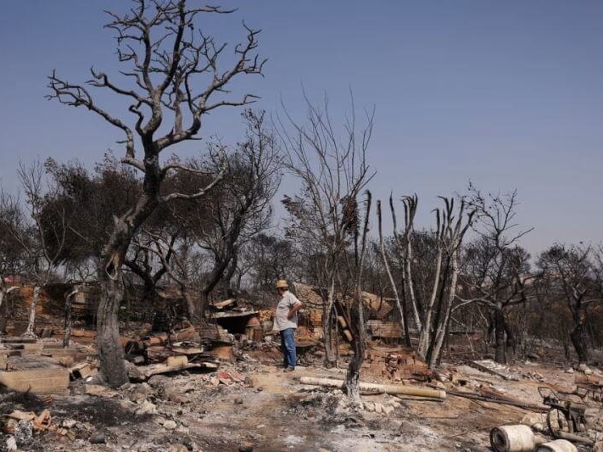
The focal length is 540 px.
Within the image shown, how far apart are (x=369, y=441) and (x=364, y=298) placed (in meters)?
12.6

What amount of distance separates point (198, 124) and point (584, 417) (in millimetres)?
6514

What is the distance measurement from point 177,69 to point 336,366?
650 cm

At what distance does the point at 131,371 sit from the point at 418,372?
501 cm

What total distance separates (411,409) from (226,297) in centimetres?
1480

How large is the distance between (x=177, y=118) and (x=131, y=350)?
414 centimetres

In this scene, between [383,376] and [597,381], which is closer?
[383,376]

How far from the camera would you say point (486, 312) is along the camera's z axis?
20.8m

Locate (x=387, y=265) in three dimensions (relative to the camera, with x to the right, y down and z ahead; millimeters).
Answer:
(1943, 887, 12328)

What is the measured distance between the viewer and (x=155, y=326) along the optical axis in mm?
14799

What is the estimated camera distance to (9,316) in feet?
67.1

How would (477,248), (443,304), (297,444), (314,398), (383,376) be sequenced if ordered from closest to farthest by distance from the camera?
1. (297,444)
2. (314,398)
3. (383,376)
4. (443,304)
5. (477,248)

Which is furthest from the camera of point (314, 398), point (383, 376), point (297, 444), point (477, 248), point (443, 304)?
point (477, 248)

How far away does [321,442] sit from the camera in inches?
238

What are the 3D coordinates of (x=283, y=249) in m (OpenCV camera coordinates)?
(-1.13, 1.50, 34.11)

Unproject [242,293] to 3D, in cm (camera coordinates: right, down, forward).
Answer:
(-320, 371, 2947)

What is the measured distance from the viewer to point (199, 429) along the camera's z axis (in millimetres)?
6186

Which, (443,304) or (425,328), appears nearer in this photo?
(425,328)

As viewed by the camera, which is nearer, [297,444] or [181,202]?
[297,444]

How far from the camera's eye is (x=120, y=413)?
19.9 ft

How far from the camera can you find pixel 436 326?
11185 millimetres

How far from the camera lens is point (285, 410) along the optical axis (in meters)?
7.22

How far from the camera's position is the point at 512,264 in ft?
53.5
